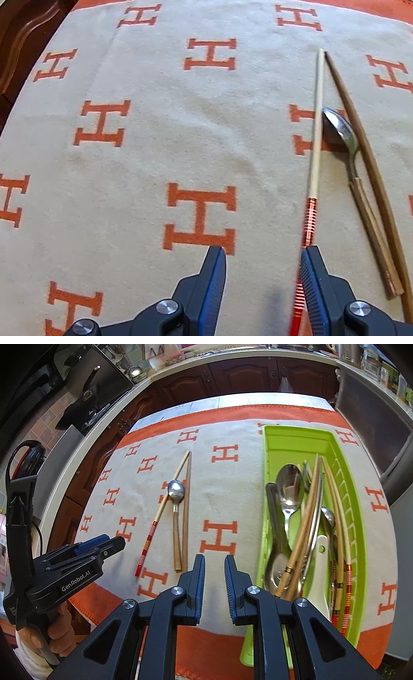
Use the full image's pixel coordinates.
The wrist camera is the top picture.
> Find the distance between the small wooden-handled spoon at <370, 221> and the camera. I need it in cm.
16.1
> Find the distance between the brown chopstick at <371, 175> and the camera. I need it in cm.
17.7
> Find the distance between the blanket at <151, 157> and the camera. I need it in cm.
20.3
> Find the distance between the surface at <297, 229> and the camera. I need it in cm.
17.0
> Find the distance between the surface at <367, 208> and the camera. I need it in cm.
16.5
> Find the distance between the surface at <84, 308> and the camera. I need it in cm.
16.1
